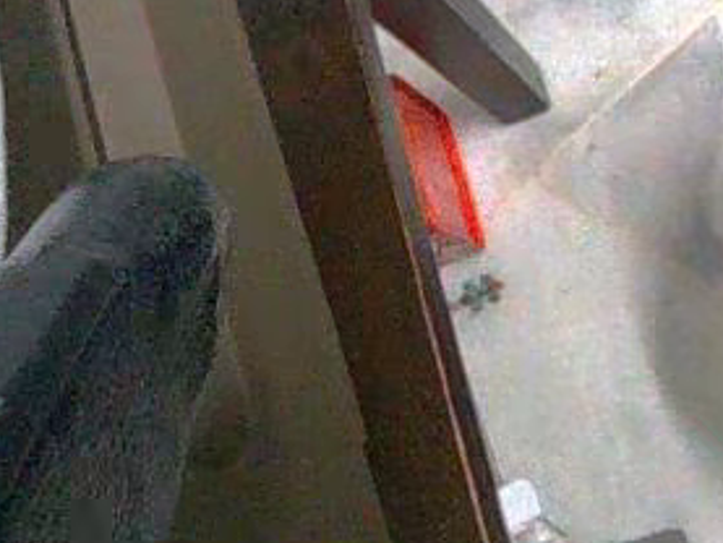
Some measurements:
Check whether the distance from the camera to pixel (x=147, y=450) exceeds 5.1 centimeters. True or false? -> True.
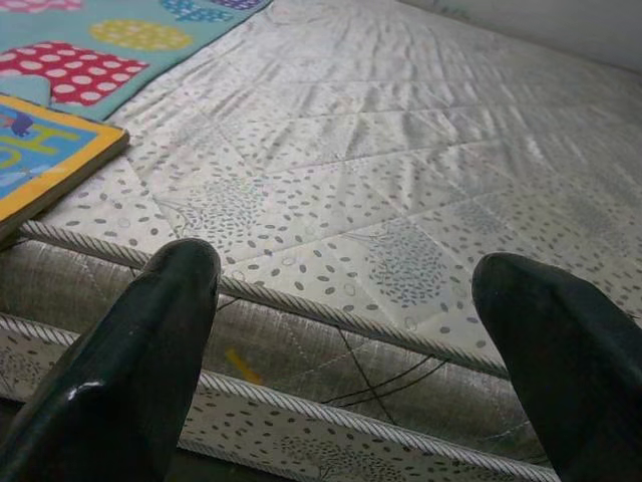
Check whether the distance from the camera to pixel (x=483, y=395) exceeds 40 centimeters. True or false? -> False.
